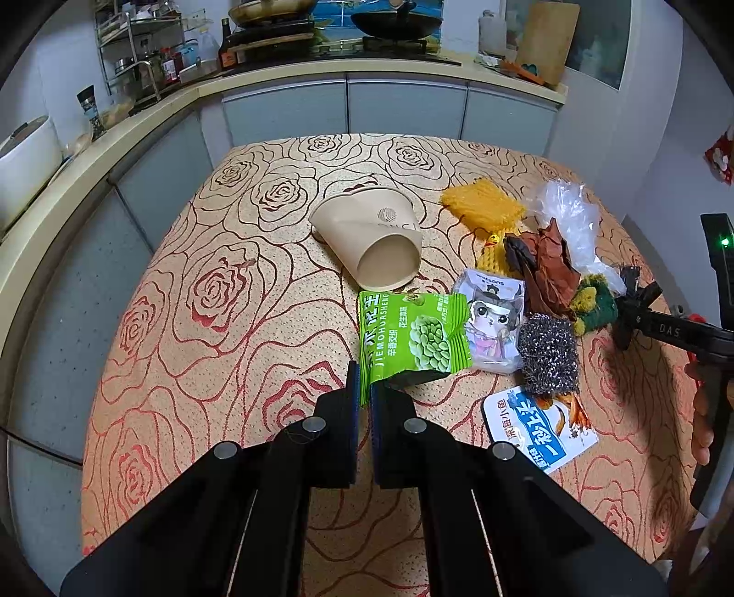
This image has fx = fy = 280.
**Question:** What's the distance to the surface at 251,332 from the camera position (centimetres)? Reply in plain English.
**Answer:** The range from the camera to the surface at 251,332 is 20.1 cm.

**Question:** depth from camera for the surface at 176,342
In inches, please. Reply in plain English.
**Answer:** Relative to the camera, the surface at 176,342 sits at a depth of 7.6 in.

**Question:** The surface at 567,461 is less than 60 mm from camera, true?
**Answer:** no

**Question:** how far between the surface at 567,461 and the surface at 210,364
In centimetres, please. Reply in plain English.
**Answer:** Taking depth into account, the surface at 567,461 and the surface at 210,364 are 26.5 cm apart.

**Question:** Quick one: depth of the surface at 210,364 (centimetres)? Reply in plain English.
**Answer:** Looking through the camera, the surface at 210,364 is about 18.3 cm away.

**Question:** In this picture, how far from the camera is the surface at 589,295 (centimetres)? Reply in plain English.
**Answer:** Along the camera's viewing axis, the surface at 589,295 is 18.2 cm out.

